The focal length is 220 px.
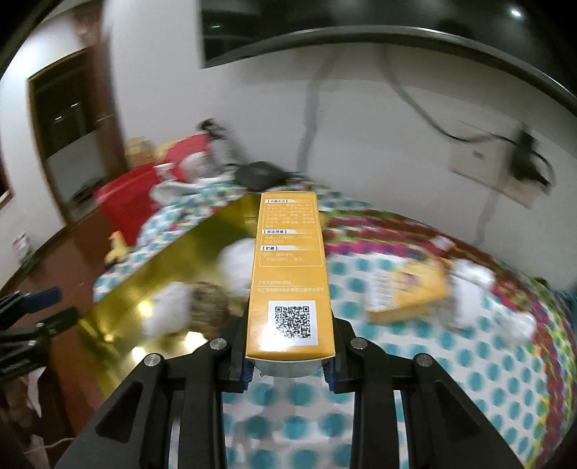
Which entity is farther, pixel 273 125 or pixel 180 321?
pixel 273 125

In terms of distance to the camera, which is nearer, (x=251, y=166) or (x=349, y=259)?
(x=349, y=259)

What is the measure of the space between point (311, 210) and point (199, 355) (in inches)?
3.30

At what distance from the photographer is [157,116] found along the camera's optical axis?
798 mm

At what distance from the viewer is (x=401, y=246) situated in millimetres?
318

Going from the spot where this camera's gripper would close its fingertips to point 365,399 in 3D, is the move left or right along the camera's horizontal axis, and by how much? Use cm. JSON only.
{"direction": "right", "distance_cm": 2.1}

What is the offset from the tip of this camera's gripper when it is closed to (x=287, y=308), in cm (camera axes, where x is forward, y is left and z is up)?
(-5.0, 0.1, 1.3)

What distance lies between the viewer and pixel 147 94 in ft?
2.479

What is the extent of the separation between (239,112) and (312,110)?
0.747ft

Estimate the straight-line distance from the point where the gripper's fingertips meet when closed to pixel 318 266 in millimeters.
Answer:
49

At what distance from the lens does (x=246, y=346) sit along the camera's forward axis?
72mm

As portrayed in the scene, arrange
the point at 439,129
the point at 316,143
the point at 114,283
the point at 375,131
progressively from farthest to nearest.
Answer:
1. the point at 316,143
2. the point at 375,131
3. the point at 114,283
4. the point at 439,129

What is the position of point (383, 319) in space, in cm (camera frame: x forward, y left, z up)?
(21.3, -10.1, -8.0)

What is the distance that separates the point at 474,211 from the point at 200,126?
68.7 centimetres

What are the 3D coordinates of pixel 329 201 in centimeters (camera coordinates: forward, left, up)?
(43.0, -8.1, 8.6)

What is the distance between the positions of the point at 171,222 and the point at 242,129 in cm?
31.5

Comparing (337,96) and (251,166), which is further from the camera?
(251,166)

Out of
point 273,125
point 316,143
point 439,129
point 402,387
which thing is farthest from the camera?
point 273,125

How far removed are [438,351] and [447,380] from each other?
18.7 cm

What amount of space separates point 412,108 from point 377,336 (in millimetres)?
340

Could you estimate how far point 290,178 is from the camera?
50.2cm

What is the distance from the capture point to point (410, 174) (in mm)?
335

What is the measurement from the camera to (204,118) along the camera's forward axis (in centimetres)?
59.8

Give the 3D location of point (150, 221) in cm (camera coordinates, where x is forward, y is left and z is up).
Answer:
(42.2, 30.4, 5.3)

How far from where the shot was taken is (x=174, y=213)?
42.0 cm

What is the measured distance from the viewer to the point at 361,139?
0.362 meters

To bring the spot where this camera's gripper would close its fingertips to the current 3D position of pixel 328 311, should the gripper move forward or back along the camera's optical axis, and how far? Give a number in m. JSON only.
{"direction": "back", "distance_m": 0.051}
